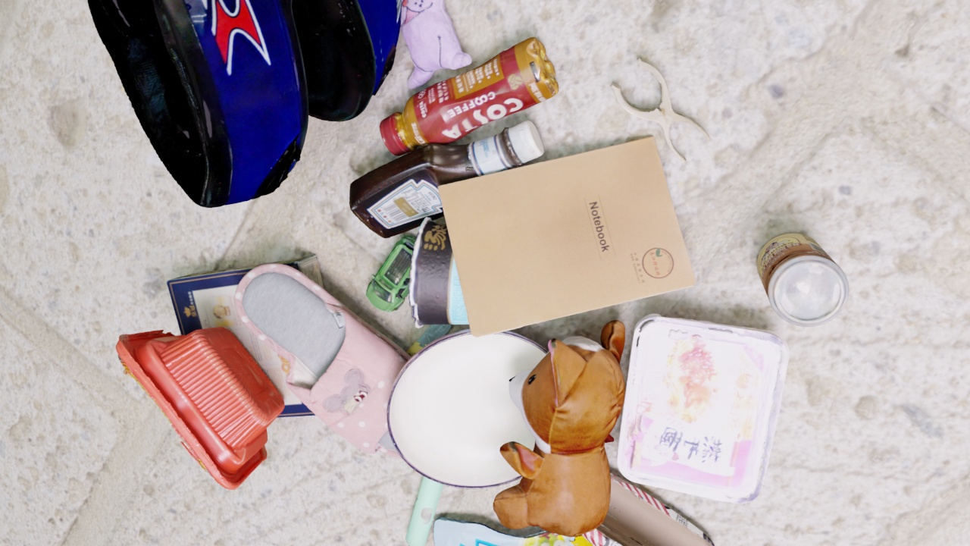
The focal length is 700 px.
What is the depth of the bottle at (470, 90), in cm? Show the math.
Edges: (384, 143), (551, 62)
Physical size ≈ 17.9 cm
Apparent size = sqrt((551 - 384)^2 + (143 - 62)^2) = 186 px
Distance = focal length * physical size / apparent size = 700 * 17.9 / 186 = 67.4 cm
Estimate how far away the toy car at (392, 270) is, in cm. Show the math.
Edges: (415, 237), (373, 305)
Physical size ≈ 8.6 cm
Apparent size = sqrt((415 - 373)^2 + (305 - 237)^2) = 80 px
Distance = focal length * physical size / apparent size = 700 * 8.6 / 80 = 75.2 cm
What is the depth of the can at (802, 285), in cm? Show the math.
Edges: (801, 233), (801, 326)
Physical size ≈ 7.9 cm
Apparent size = 326 - 233 = 93 px
Distance = focal length * physical size / apparent size = 700 * 7.9 / 93 = 59.5 cm
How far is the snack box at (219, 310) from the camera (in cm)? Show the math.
Edges: (284, 262), (284, 416)
Physical size ≈ 18.0 cm
Apparent size = 416 - 262 = 154 px
Distance = focal length * physical size / apparent size = 700 * 18.0 / 154 = 81.8 cm
